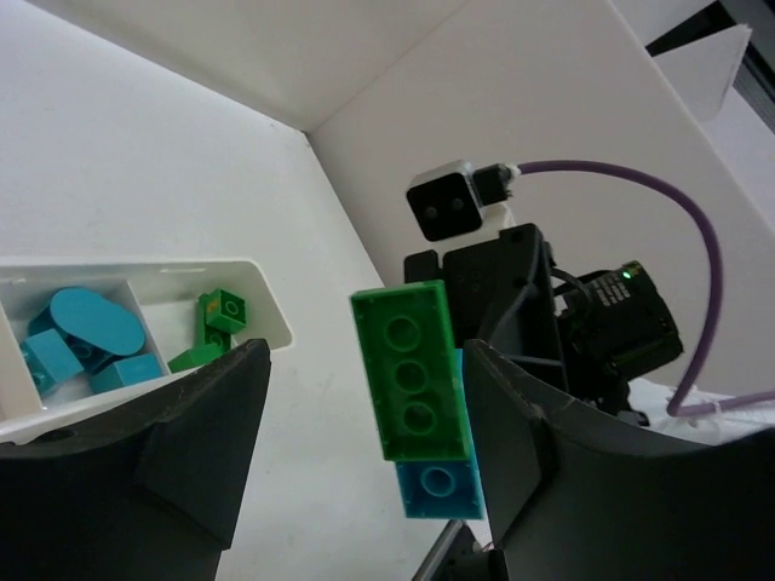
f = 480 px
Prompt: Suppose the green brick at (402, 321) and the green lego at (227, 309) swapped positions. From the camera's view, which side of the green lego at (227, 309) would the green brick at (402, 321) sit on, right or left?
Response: Left.

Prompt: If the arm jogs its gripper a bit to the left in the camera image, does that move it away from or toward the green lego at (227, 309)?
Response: Toward.

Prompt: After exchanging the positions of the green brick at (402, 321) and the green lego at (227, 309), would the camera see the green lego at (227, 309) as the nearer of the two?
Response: Yes.

